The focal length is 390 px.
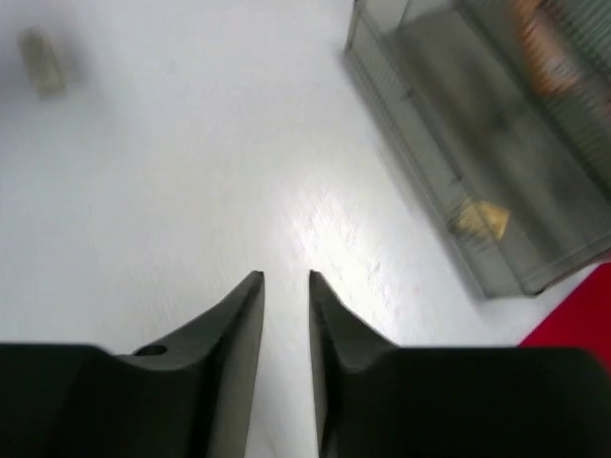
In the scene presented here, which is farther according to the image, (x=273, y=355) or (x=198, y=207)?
(x=198, y=207)

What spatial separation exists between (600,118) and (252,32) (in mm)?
268

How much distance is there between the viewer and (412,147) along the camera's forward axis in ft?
0.974

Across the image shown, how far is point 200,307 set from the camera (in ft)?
0.909

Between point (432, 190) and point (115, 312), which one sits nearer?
point (115, 312)

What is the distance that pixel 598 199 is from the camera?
0.307 meters

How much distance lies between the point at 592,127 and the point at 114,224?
32.9cm

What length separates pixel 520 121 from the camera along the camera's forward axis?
0.324m

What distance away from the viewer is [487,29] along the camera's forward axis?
27.0cm

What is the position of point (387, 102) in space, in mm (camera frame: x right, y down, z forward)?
(64, -99, 303)

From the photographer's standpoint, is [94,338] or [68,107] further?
[68,107]

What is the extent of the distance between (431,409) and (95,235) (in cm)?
30.6

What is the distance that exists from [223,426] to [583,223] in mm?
328

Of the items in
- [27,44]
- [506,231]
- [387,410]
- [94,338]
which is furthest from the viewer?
[27,44]

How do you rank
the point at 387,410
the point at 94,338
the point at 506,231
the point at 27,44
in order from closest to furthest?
the point at 387,410 < the point at 94,338 < the point at 506,231 < the point at 27,44

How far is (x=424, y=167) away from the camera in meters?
0.293

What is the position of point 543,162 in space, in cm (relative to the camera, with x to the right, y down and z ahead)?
(19.4, -5.4, 31.6)

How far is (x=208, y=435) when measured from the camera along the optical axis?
0.069 metres

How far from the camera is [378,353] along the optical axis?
74mm

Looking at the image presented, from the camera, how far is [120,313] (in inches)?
10.77

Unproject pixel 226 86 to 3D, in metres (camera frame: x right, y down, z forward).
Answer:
(-0.066, -0.118, 0.322)

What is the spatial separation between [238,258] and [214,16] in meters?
0.216

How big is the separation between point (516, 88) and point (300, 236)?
8.95 inches
